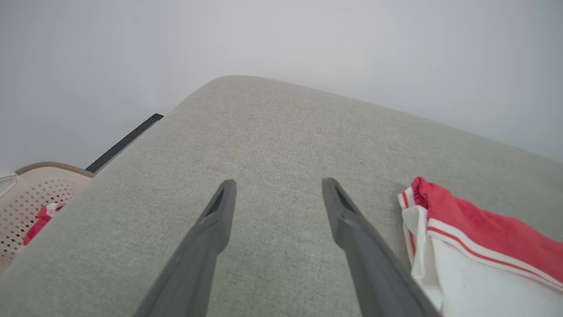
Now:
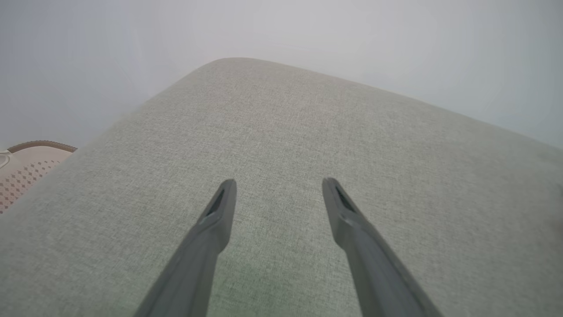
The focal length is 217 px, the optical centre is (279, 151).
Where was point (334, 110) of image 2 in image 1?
[332, 141]
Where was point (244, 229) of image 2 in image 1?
[238, 292]
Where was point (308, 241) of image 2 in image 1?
[302, 303]
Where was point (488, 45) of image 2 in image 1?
[496, 57]
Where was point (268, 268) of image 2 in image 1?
out of view
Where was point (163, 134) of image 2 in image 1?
[160, 177]
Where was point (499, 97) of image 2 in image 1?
[507, 108]
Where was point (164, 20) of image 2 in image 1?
[163, 35]
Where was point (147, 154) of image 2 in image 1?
[144, 203]
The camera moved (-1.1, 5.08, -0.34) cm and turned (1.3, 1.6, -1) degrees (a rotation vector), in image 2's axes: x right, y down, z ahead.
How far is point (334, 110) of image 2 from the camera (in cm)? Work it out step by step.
Match in image 1: (332, 141)
Lens distortion: small
With the camera's turn undone = (332, 141) rotated by (-1.3, -1.6, 1) degrees = (326, 147)
Parallax in y = 147 - 110 = 37 px
Pixels from centre = 147 - 151 = -4 px
Depth = (focal length * move down - pixels from centre * move ahead) / parallax = (217 * 5.08 - (-4) * (-0.34)) / 37 = (1102.36 - 1.36) / 37 = 1101 / 37 = 29.8 cm
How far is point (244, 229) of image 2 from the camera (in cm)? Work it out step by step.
Match in image 1: (238, 292)
Lens distortion: small
With the camera's turn undone = (238, 292) rotated by (-1.3, -1.6, 1) degrees = (228, 299)
Parallax in y = 299 - 229 = 70 px
Pixels from centre = 299 - 151 = 148 px
Depth = (focal length * move down - pixels from centre * move ahead) / parallax = (217 * 5.08 - 148 * (-0.34)) / 70 = (1102.36 - (-50.32)) / 70 = 1152.68 / 70 = 16.5 cm
